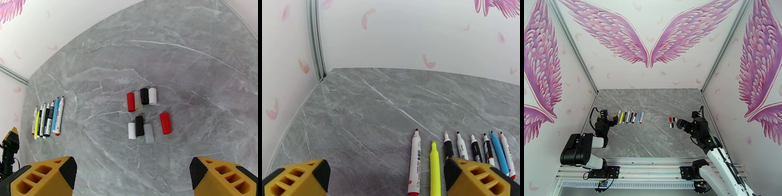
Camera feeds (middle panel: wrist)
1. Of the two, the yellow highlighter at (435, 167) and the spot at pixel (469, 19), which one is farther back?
The spot at pixel (469, 19).
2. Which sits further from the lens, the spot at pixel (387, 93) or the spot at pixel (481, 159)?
The spot at pixel (387, 93).
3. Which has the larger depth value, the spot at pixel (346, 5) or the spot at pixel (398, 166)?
The spot at pixel (346, 5).
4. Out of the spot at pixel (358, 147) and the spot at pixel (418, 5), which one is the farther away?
The spot at pixel (418, 5).
